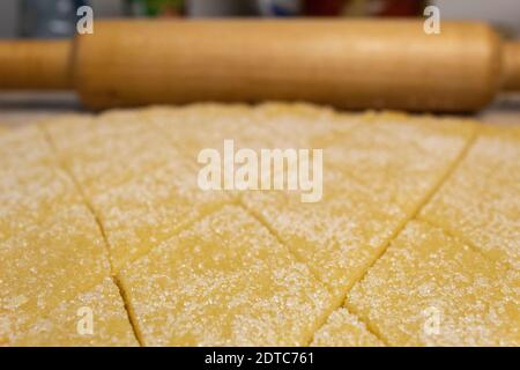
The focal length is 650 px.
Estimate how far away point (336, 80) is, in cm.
34.9
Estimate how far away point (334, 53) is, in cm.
34.9
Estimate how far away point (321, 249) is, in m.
0.227
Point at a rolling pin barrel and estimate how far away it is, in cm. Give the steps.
Position in the image: (290, 65)
Edge pixels: (79, 61), (498, 65)
Size in pixels = √((498 − 79)² + (65 − 61)²) = 419 px
Real size ≈ 22.5 cm
Depth = focal length × real size / size in pixels = 650 × 22.5 / 419 = 34.9 cm
